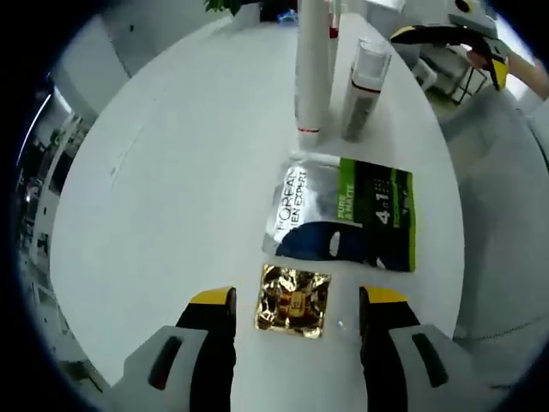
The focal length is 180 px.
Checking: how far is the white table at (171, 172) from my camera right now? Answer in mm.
202 mm.
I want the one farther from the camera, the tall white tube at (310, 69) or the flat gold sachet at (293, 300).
The flat gold sachet.
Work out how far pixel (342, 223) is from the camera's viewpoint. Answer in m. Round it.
0.17 m.
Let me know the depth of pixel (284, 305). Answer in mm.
151 mm.
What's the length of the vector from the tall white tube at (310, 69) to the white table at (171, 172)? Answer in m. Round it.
0.21 m.
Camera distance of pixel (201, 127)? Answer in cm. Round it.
22 cm.
